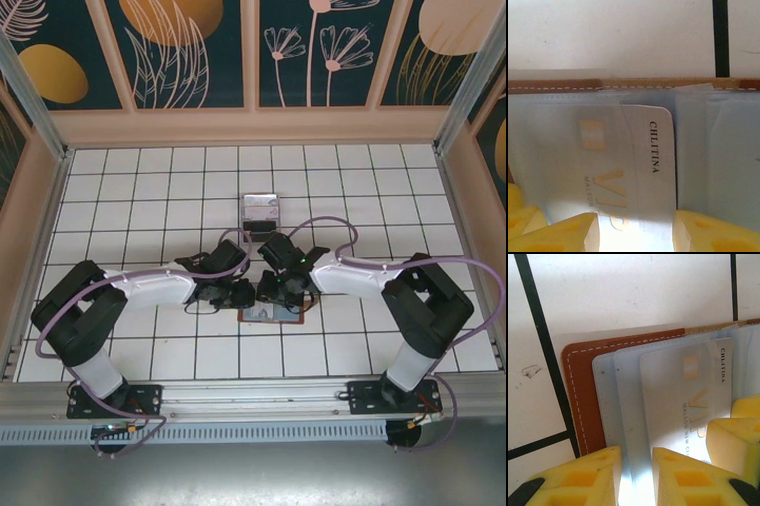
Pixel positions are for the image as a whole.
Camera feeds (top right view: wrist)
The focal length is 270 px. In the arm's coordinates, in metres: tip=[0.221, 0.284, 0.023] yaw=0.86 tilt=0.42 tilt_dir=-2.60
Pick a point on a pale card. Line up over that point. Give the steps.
Pale card: pixel (648, 165)
Where the gripper would land: (640, 220)
Offset right in the picture: about 0.003 m
Offset up in the picture: about 0.022 m
Picture right, in the arm's axes = (cos(yaw), sin(yaw)) = (cos(0.86), sin(0.86)) = (0.652, 0.758)
Picture up, in the arm's axes = (-sin(yaw), cos(yaw)) = (-0.758, 0.652)
Move = offset right * picture right + offset up * picture up = 0.003 * (0.652, 0.758) + 0.022 * (-0.758, 0.652) = (-0.015, 0.017) m
Goal = tip + move = (0.221, 0.284) + (-0.015, 0.017) = (0.206, 0.301) m
Length of the move = sqrt((-0.015)^2 + 0.017^2) = 0.023 m
Lined up already (within 0.02 m)? 0.023 >= 0.02, so no
